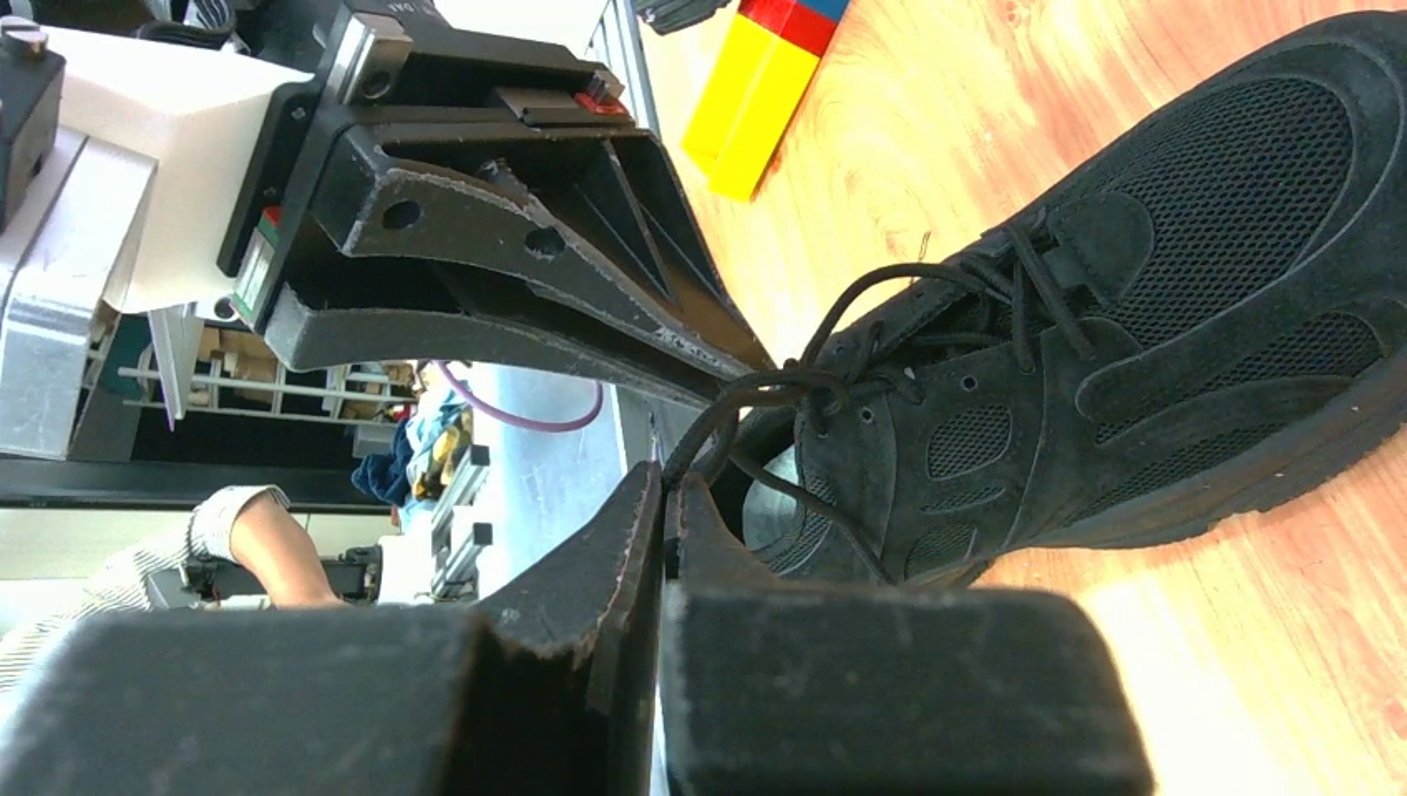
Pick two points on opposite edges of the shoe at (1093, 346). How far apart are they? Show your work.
Actual span ~ 10.9 cm
Opposite edges: (1018, 215), (1200, 533)
Apparent span = sqrt((1200 - 1018)**2 + (533 - 215)**2) = 366 px
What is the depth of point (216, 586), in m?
1.05
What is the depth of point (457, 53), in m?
0.15
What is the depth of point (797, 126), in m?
0.43
